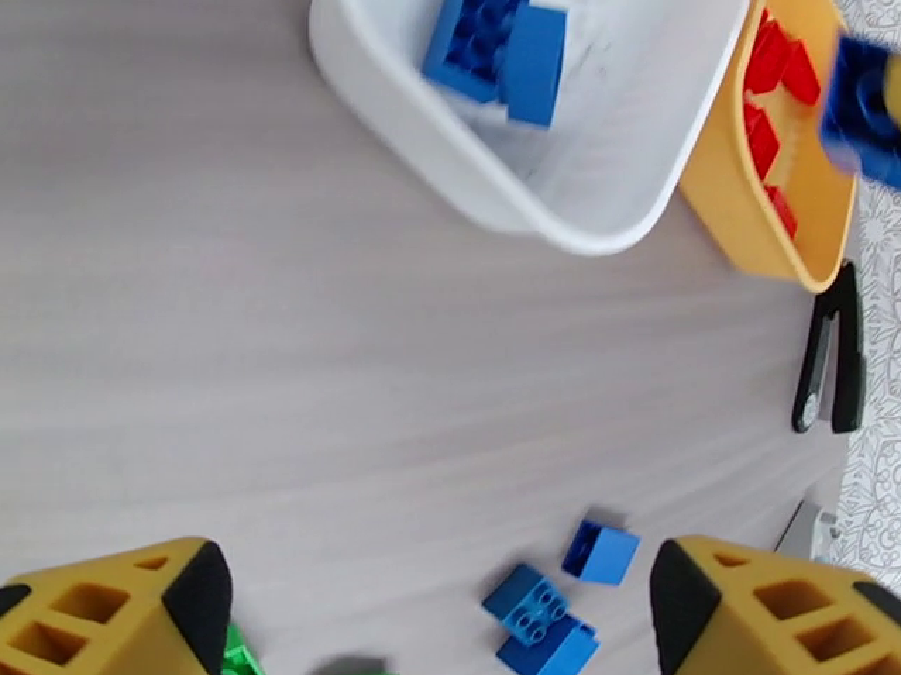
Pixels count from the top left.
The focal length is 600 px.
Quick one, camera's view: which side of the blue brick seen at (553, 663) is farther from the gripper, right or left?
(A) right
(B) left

A

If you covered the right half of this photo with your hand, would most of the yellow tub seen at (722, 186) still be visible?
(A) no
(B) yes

A

